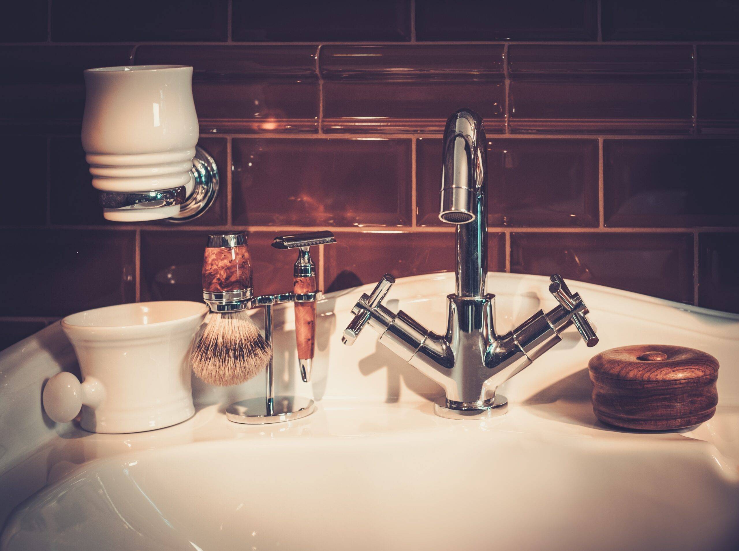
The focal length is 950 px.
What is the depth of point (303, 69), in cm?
81.2
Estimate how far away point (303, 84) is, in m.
0.816
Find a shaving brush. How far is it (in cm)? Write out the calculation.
Location: (227, 316)
Edges: (226, 234), (231, 384)
Span in the image = sqrt((231 - 226)**2 + (384 - 234)**2) = 150 px
Physical span ~ 11.1 cm
Distance from the camera = focal length * physical span / span in the image = 950 * 11.1 / 150 = 70.3 cm
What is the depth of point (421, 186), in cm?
81.9
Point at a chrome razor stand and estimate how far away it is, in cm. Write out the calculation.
Location: (268, 301)
Edges: (264, 424), (304, 233)
Span in the image = sqrt((304 - 264)**2 + (424 - 233)**2) = 195 px
Physical span ~ 15.0 cm
Distance from the camera = focal length * physical span / span in the image = 950 * 15.0 / 195 = 73.1 cm
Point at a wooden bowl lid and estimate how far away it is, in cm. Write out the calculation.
Location: (654, 362)
Edges: (587, 364), (718, 364)
Span in the image = 718 - 587 = 131 px
Physical span ~ 9.1 cm
Distance from the camera = focal length * physical span / span in the image = 950 * 9.1 / 131 = 66.0 cm
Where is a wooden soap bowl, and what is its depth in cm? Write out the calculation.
Location: (654, 386)
Edges: (593, 386), (714, 387)
Span in the image = sqrt((714 - 593)**2 + (387 - 386)**2) = 121 px
Physical span ~ 8.4 cm
Distance from the camera = focal length * physical span / span in the image = 950 * 8.4 / 121 = 66.0 cm
